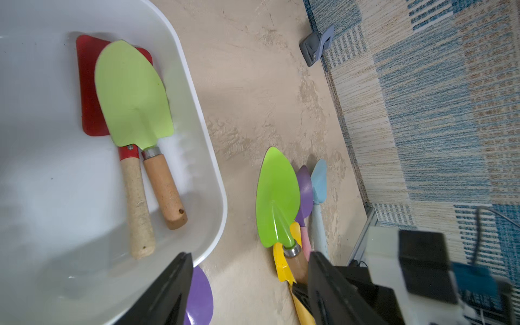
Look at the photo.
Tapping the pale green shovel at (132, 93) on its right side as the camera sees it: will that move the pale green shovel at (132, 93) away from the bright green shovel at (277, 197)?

yes

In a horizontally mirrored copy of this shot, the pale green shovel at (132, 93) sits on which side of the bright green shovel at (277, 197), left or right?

right

